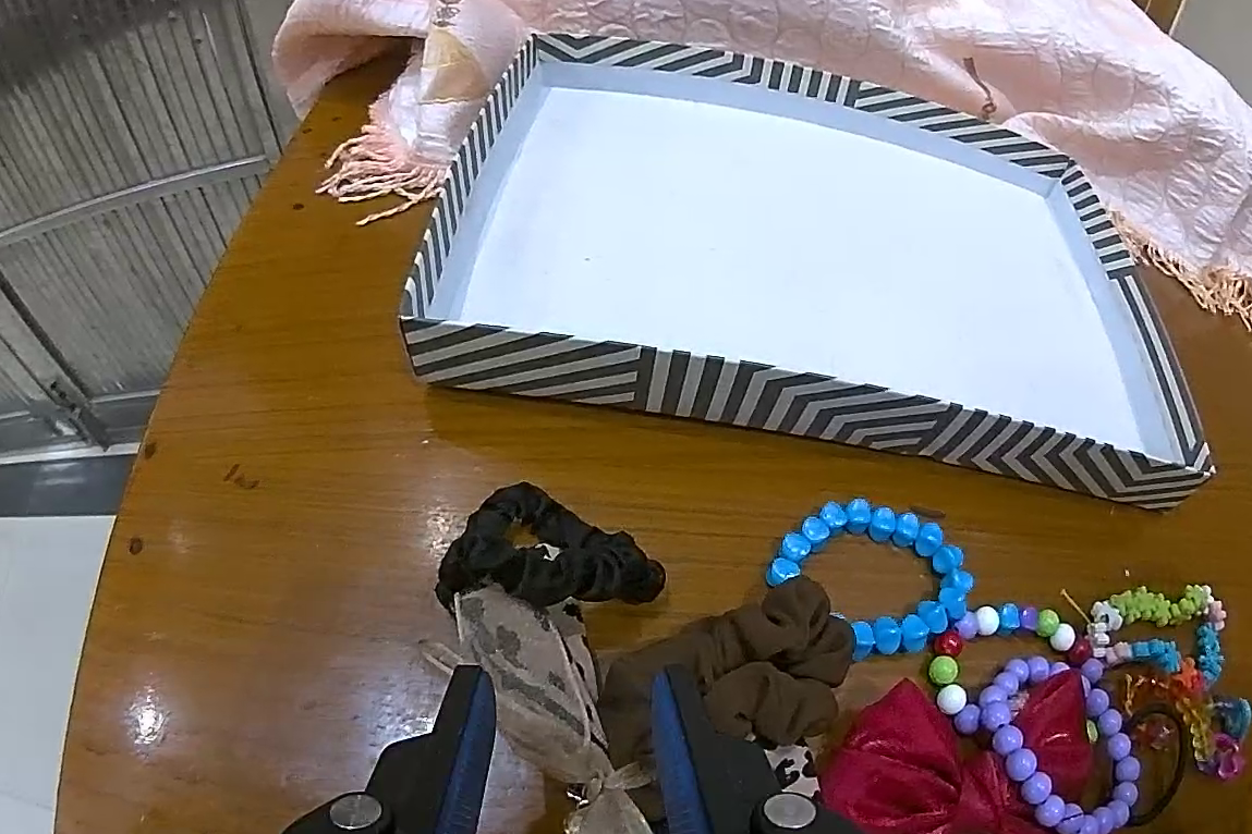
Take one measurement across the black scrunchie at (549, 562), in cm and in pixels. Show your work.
Real size ≈ 5.2 cm
Edge pixels: (448, 546), (642, 548)
Size in pixels = √((642 - 448)² + (548 - 546)²) = 194 px
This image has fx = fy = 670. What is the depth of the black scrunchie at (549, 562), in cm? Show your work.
Distance from the camera = focal length × real size / size in pixels = 670 × 5.2 / 194 = 18.0 cm
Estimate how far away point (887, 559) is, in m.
0.205
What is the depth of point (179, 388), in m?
0.239
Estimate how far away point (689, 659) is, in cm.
17.1
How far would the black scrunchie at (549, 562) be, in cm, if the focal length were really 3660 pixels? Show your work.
Distance from the camera = focal length × real size / size in pixels = 3660 × 5.2 / 194 = 98.1 cm
